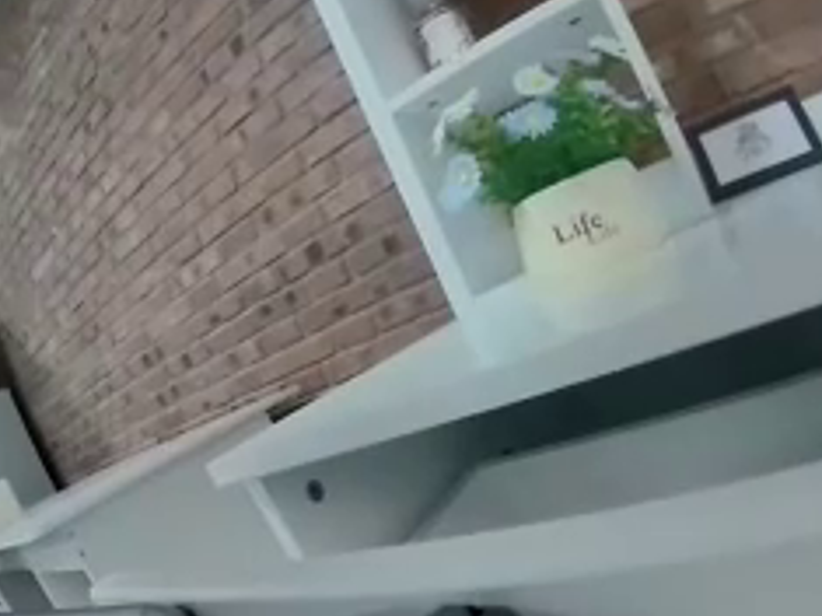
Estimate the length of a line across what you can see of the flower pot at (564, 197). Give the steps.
Actual size ≈ 11.4 cm
Edge pixels: (523, 260), (656, 205)
Size in the image = sqrt((656 - 523)^2 + (260 - 205)^2) = 144 px
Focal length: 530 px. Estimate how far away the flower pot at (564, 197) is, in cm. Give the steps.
Distance = focal length * actual size / size in the image = 530 * 11.4 / 144 = 42.0 cm
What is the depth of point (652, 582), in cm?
9.8
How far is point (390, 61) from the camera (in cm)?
60.7
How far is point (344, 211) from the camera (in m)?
0.982
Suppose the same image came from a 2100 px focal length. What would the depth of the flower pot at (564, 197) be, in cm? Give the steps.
Distance = focal length * actual size / size in the image = 2100 * 11.4 / 144 = 166.2 cm
